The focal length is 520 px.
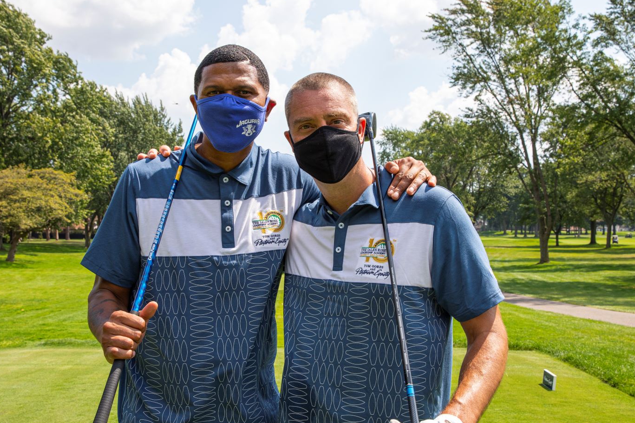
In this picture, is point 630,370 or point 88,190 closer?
point 630,370

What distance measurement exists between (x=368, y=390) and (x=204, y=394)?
66cm

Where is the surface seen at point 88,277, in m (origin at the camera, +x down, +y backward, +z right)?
(3.03, -23.75, -10.51)

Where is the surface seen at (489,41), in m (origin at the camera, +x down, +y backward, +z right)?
(-8.81, -27.56, 8.91)

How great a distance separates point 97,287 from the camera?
2.34 metres

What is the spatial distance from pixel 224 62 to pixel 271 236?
86cm

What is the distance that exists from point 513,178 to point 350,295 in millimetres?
48368

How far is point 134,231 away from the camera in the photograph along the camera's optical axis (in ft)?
7.53

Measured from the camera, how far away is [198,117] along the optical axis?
8.09 feet

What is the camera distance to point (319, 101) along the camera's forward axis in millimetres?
2308

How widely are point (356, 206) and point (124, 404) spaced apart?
133 cm

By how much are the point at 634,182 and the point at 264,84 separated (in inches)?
1734

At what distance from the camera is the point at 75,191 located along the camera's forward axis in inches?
1130

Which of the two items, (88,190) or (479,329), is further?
(88,190)

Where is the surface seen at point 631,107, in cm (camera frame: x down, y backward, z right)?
(-434, -2236, 1317)

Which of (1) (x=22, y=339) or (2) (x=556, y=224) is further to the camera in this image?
(2) (x=556, y=224)

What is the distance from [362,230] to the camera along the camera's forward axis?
217 centimetres

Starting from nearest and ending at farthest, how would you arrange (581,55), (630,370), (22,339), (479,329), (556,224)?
1. (479,329)
2. (630,370)
3. (22,339)
4. (581,55)
5. (556,224)

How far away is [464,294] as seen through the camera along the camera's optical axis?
6.58 ft

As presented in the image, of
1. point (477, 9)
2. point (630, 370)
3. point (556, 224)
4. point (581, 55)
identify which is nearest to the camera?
point (630, 370)

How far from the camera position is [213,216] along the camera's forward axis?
7.54 ft

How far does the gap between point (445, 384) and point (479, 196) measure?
57937 mm

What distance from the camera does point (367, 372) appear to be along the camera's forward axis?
6.54 ft
